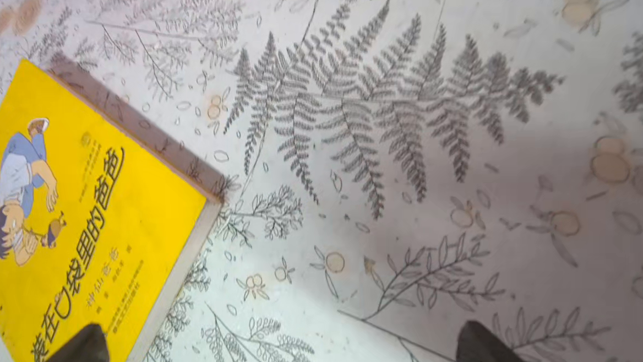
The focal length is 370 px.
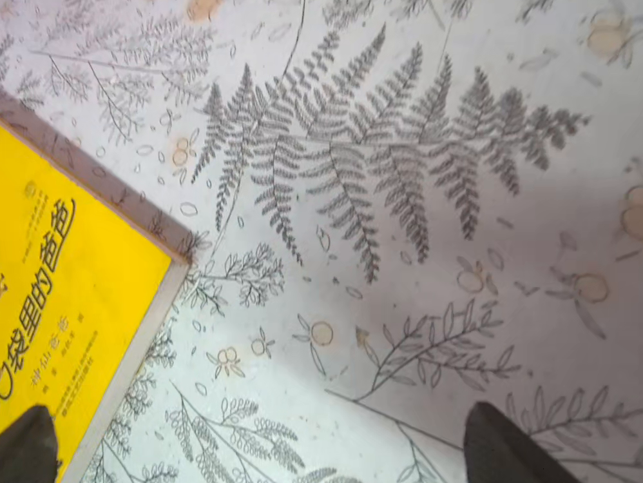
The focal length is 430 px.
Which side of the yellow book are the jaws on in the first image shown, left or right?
Right.
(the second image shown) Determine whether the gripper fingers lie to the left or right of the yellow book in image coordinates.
Right.
